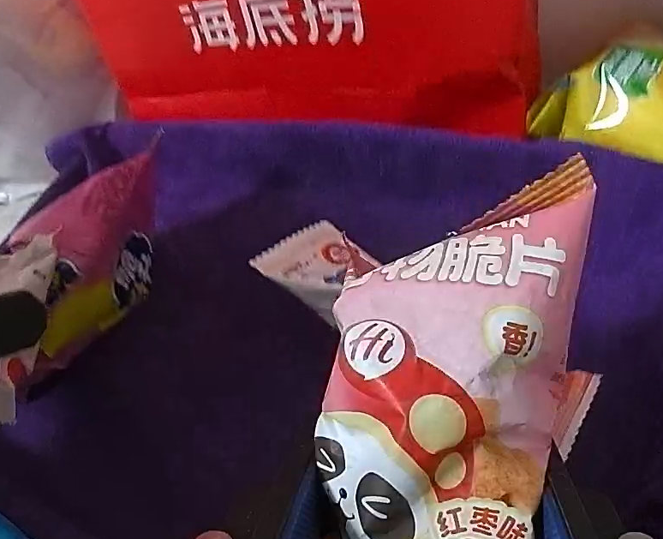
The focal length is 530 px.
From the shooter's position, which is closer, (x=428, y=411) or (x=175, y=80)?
(x=428, y=411)

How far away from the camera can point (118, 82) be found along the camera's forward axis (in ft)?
0.923

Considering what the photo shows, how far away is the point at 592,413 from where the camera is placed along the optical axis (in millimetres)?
152

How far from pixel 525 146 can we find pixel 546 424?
14.8cm

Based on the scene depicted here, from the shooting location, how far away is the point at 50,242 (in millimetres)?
194

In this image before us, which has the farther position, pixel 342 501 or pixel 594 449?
pixel 594 449

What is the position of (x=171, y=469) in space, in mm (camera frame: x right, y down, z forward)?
(-62, 72, 180)

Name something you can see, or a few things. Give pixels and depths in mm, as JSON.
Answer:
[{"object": "yellow packet", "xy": [630, 95], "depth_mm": 197}, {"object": "pink panda crisp bag", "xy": [458, 379], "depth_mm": 87}]

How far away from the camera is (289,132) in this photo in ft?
0.818

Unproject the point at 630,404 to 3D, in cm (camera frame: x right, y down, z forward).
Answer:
(9.6, 4.3, 14.7)

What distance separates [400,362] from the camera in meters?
0.091

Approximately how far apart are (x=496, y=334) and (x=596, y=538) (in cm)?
4.0

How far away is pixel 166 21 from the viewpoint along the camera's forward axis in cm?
23.5

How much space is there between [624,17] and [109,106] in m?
0.317

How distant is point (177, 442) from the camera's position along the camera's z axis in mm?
187

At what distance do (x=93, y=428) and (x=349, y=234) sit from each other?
0.139m

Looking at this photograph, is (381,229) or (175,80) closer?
(381,229)

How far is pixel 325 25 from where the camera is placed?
208 mm
